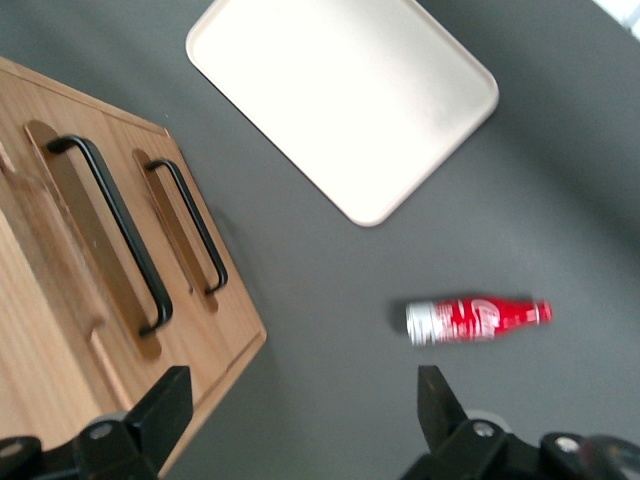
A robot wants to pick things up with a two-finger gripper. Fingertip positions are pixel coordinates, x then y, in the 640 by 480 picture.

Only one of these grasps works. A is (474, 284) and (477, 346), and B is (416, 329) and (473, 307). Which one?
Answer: A

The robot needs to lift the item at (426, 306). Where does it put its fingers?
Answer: [[456, 343], [479, 287]]

